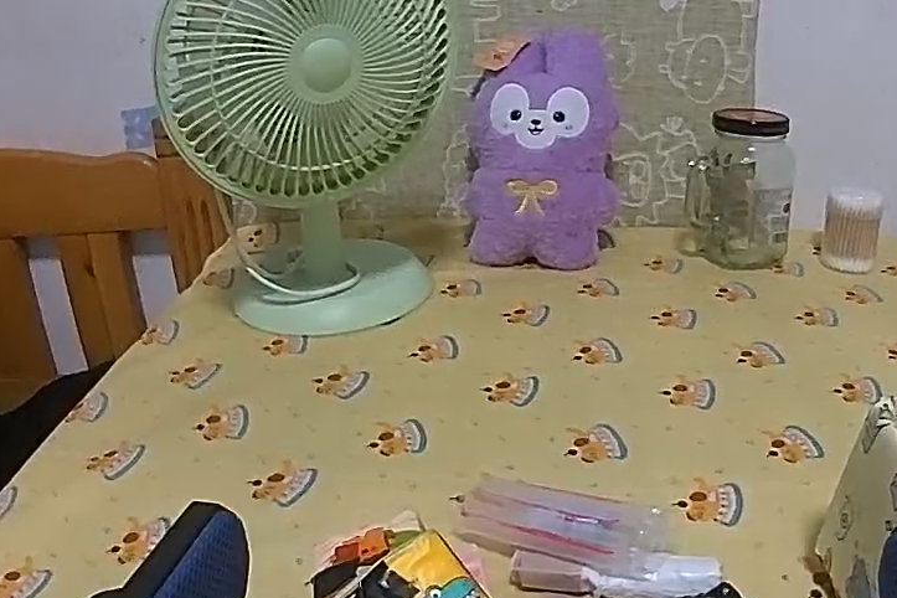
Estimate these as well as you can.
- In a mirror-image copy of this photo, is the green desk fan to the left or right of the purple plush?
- right
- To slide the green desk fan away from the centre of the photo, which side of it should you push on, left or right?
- right
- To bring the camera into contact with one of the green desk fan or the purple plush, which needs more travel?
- the purple plush
